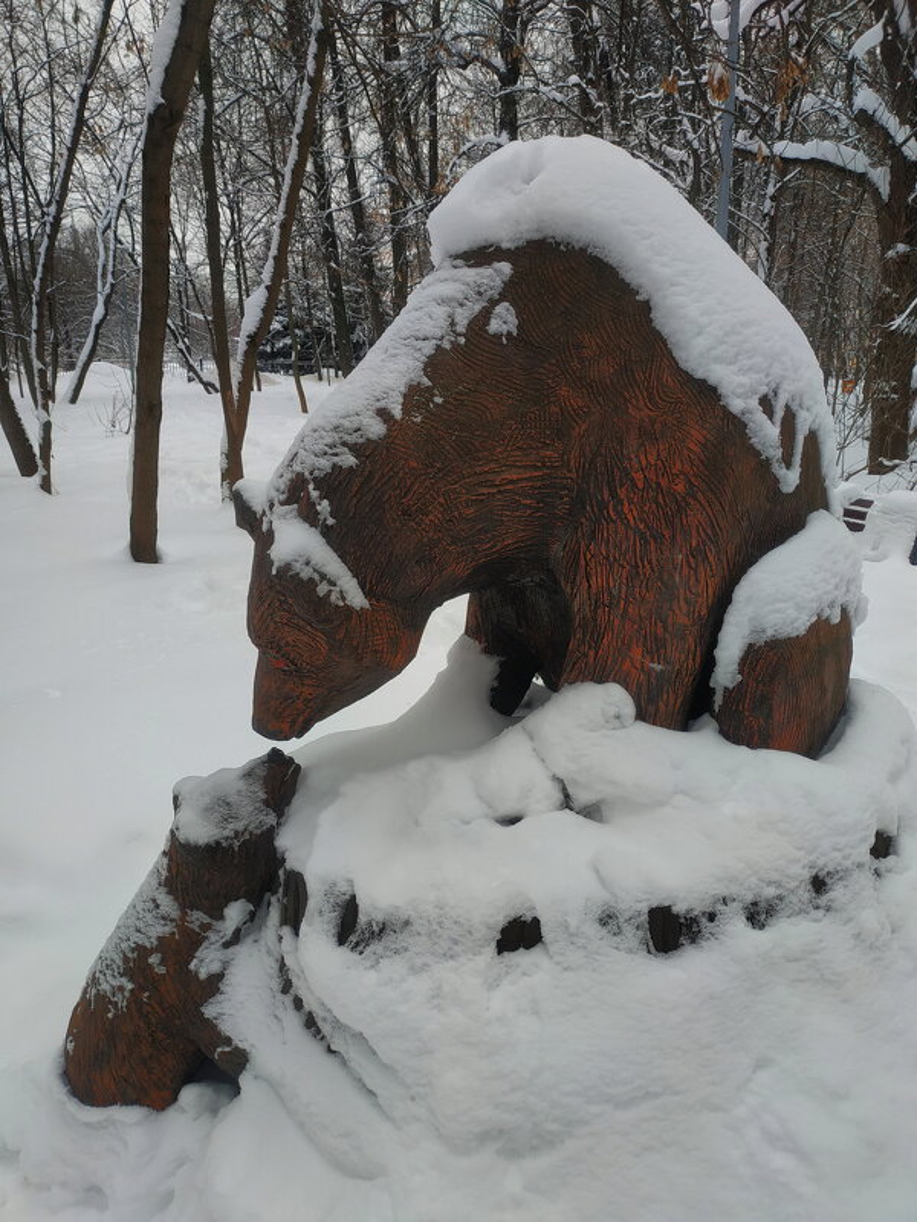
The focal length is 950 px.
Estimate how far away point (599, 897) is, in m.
1.455
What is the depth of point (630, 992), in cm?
142.1
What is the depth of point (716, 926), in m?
1.468
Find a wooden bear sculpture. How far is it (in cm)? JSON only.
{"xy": [523, 504], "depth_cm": 163.7}
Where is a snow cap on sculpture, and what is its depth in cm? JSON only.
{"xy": [657, 271], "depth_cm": 157.5}
